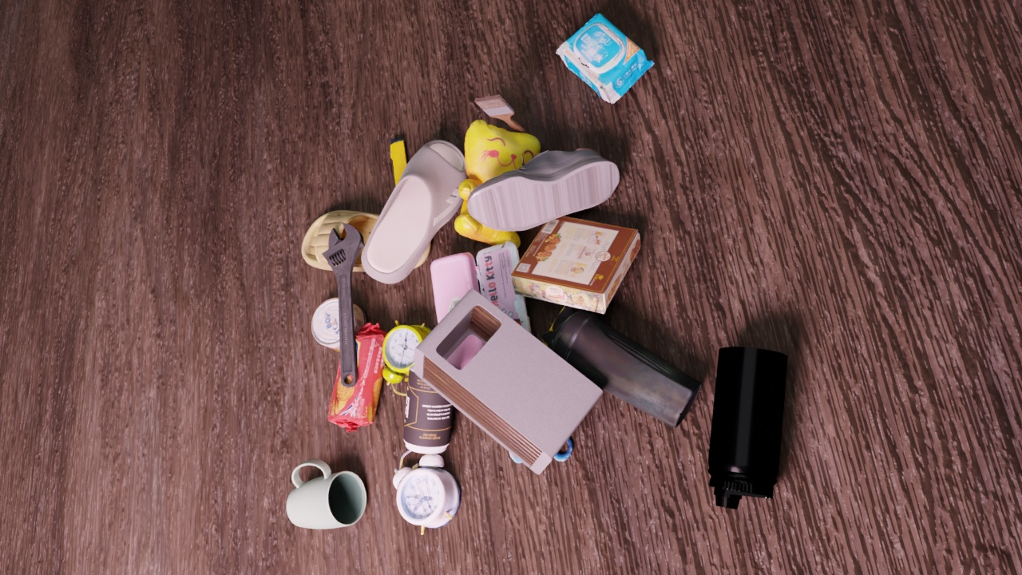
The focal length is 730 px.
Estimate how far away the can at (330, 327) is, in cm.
123.8
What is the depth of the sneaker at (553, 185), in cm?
111.2
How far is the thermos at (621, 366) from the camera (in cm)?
101.7
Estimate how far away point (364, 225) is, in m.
1.210
